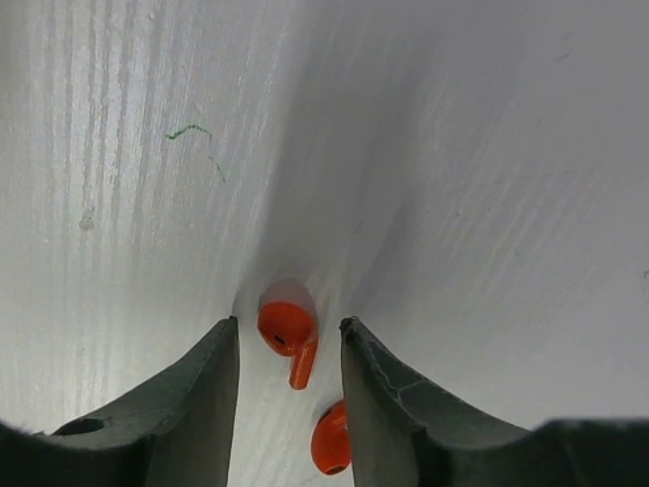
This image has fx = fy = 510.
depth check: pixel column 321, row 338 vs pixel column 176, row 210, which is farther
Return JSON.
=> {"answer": "pixel column 321, row 338"}
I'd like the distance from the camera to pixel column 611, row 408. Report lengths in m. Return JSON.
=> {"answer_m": 0.174}
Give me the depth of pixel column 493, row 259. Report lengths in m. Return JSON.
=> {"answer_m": 0.145}
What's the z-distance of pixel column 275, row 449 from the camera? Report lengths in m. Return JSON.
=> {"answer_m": 0.178}
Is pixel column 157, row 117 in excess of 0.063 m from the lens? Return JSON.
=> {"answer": true}
